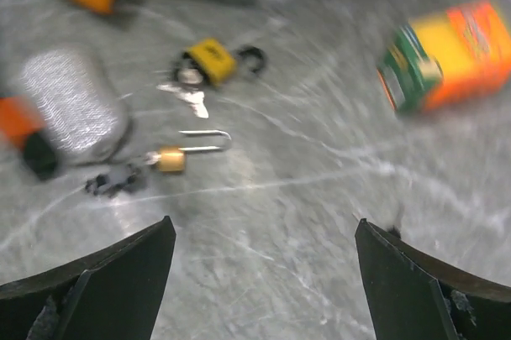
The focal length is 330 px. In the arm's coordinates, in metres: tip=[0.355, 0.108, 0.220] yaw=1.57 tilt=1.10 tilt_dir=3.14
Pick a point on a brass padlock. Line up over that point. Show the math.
Brass padlock: pixel (208, 56)
Spot straight below the gripper: (272, 251)
Gap right in the picture ~ -0.074 m
Gap up in the picture ~ 0.220 m
Picture right, in the arm's axes = (cos(yaw), sin(yaw)) = (cos(1.57), sin(1.57)) = (0.001, 1.000)
Picture up, in the arm's axes = (-sin(yaw), cos(yaw)) = (-1.000, 0.001)
Move = gap right * picture right + gap up * picture up = -0.074 * (0.001, 1.000) + 0.220 * (-1.000, 0.001) = (-0.220, -0.074) m
New position = tip + move = (0.355, 0.108) + (-0.220, -0.074) = (0.135, 0.034) m
Length of the move = sqrt((-0.220)**2 + (-0.074)**2) = 0.232 m
Lined up already (within 0.02 m)? 0.232 >= 0.02, so no
